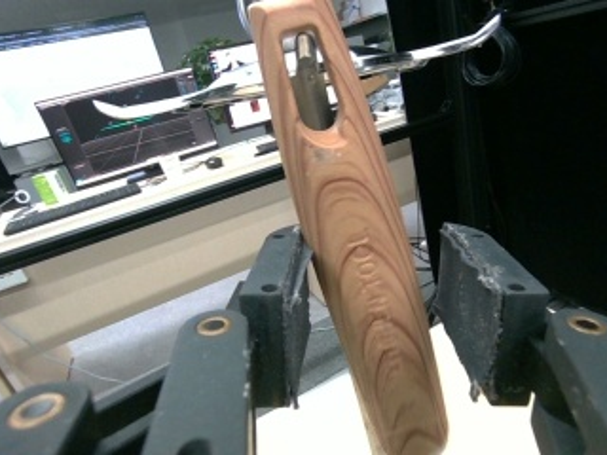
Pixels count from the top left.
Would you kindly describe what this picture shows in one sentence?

A brown wood-grained handle with a hanging hole stands between the dark jaws of a gripper, with a curved shiny metal piece behind its top and a desk with screens and a keyboard in the background.

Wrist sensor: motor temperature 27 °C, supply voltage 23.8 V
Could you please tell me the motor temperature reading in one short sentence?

The motor temperature is 27 °C.

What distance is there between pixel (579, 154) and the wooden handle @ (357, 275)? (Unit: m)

1.31 m

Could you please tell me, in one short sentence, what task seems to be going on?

The gripper seems to be grasping or handling an object by its wooden handle.

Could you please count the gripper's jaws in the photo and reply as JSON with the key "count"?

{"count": 2}

